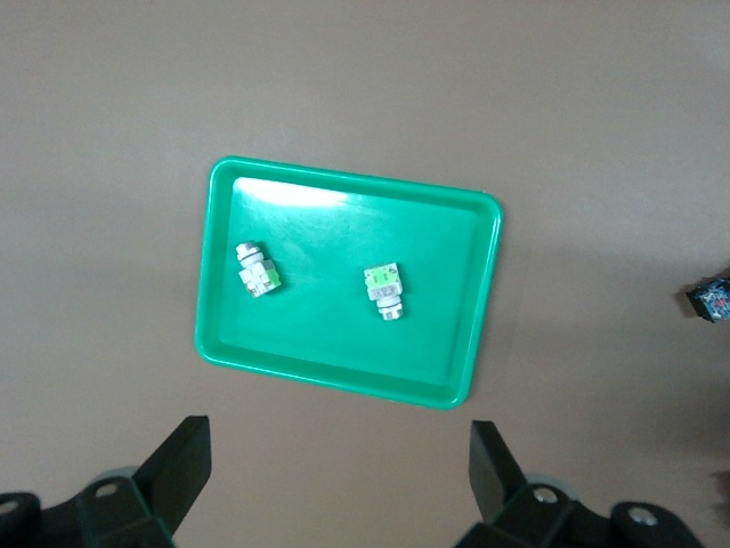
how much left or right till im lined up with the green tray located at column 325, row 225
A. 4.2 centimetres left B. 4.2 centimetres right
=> A. 4.2 centimetres left
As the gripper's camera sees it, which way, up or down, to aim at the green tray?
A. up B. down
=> A. up
